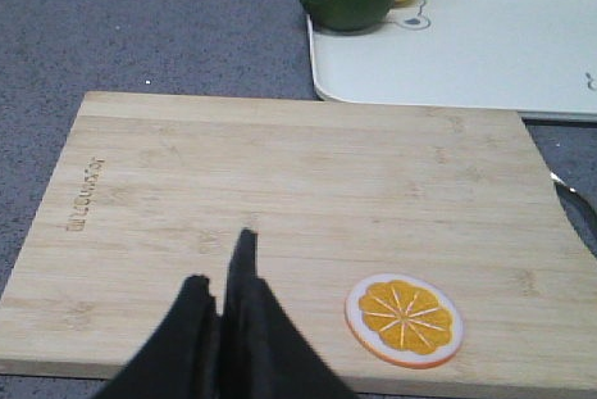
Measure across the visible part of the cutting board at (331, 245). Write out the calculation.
Real size ≈ 32.8 cm
Endpoints: (29, 229), (595, 259)
Apparent size = √((595 - 29)² + (259 - 229)²) = 567 px
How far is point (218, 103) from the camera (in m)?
0.483
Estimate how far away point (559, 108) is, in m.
0.514
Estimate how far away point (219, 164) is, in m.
0.423
